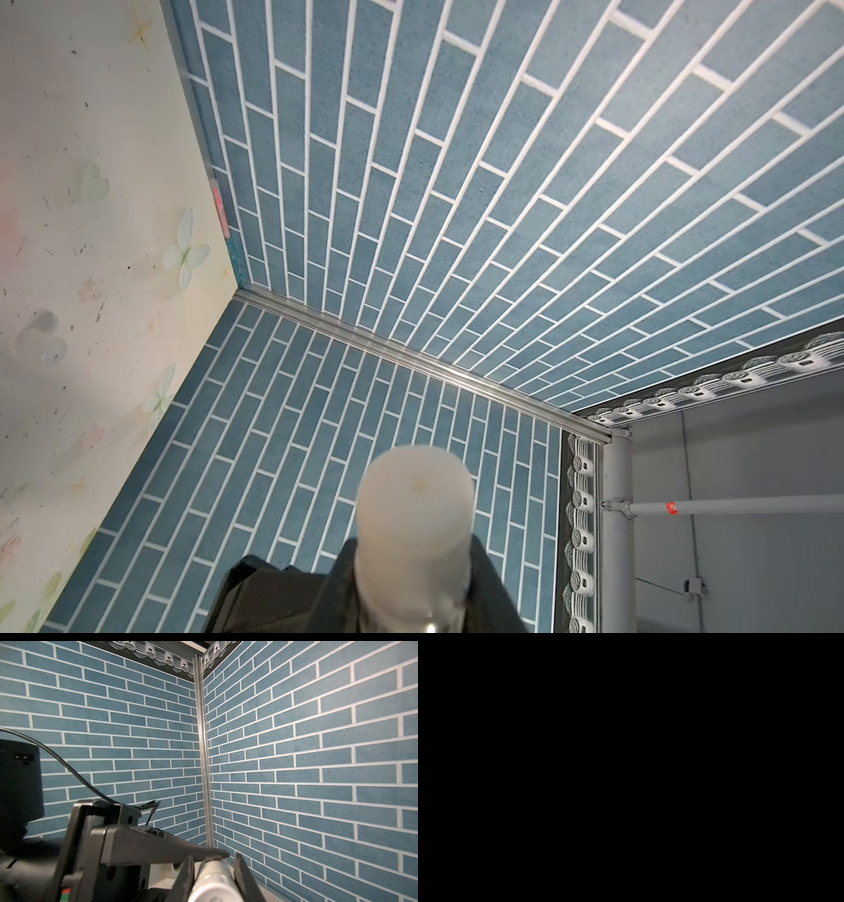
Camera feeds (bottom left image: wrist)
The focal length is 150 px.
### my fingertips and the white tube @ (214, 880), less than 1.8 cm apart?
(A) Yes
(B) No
(B) No

